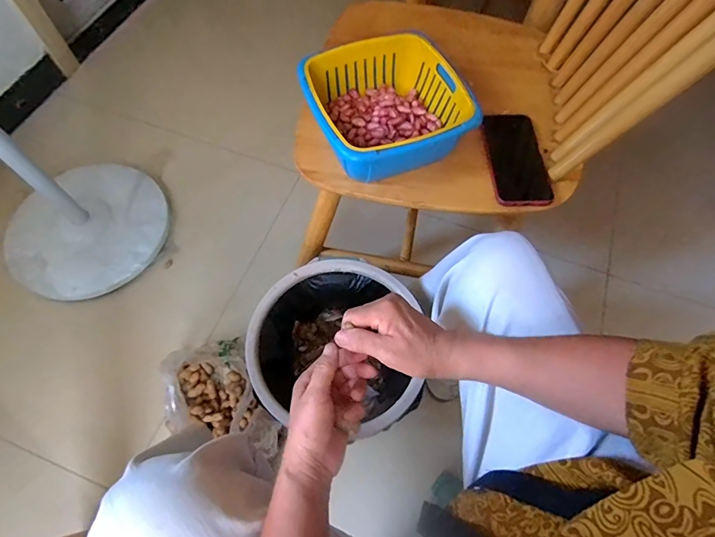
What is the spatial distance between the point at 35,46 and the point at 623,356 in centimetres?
155.3

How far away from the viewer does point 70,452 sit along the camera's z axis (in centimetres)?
76.9

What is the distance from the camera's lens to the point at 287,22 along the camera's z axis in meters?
2.055

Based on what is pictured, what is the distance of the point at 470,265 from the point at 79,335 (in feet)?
2.741

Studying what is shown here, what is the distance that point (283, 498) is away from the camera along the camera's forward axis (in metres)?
0.338

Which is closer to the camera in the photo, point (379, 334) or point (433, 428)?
point (379, 334)

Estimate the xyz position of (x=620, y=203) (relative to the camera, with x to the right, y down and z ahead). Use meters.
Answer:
(0.823, -0.202, 1.271)

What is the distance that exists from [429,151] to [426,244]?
0.467m

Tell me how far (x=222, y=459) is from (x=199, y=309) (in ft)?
1.885

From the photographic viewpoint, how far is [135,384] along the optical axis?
848 millimetres

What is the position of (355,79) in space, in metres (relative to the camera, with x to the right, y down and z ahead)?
(-0.003, -0.279, 0.600)

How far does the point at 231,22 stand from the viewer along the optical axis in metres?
2.021

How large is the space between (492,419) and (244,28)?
2.226m

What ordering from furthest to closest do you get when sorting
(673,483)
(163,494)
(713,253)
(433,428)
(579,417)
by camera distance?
(713,253), (433,428), (579,417), (163,494), (673,483)

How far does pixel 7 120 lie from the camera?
1.123 m

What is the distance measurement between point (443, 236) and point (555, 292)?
1.736 ft

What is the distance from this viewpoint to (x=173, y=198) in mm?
1022

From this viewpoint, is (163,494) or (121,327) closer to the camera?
(163,494)

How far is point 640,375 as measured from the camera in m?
0.328

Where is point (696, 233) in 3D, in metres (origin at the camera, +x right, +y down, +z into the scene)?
(0.981, -0.102, 1.178)

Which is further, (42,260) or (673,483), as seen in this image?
(42,260)

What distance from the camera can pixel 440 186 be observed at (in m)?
0.567

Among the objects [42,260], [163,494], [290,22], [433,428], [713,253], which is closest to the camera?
[163,494]
